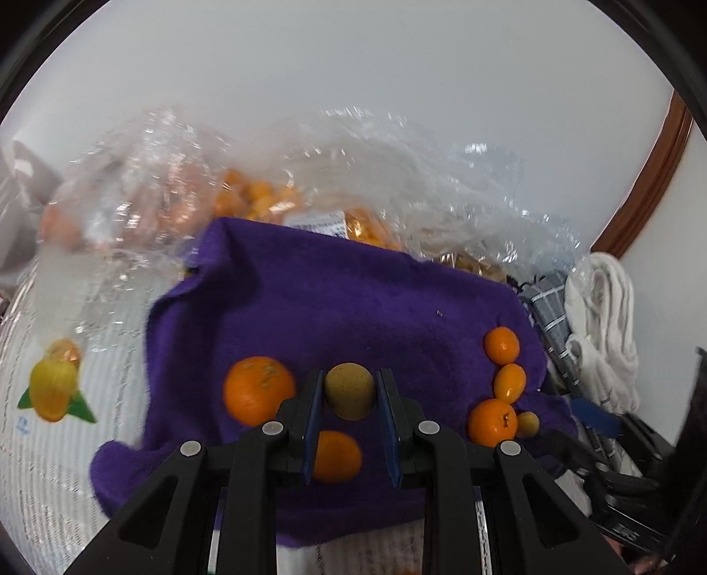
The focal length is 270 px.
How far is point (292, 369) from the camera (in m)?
0.17
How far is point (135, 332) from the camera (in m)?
0.15
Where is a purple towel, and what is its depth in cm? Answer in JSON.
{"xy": [332, 300], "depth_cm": 22.3}
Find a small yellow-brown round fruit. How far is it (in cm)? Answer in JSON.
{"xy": [349, 391], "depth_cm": 10.6}
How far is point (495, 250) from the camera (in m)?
0.26
